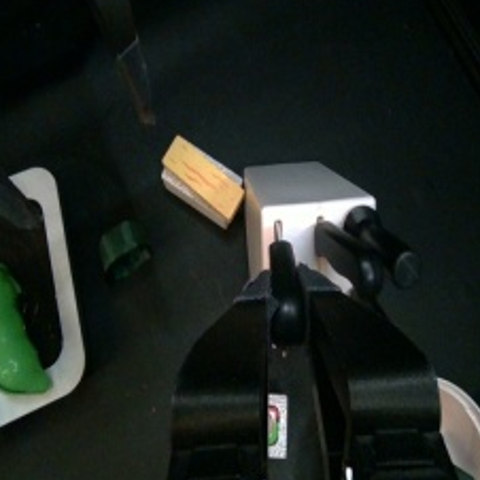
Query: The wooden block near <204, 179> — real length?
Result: About 7.7 centimetres, I think.
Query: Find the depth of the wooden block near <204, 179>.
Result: About 30.3 centimetres.
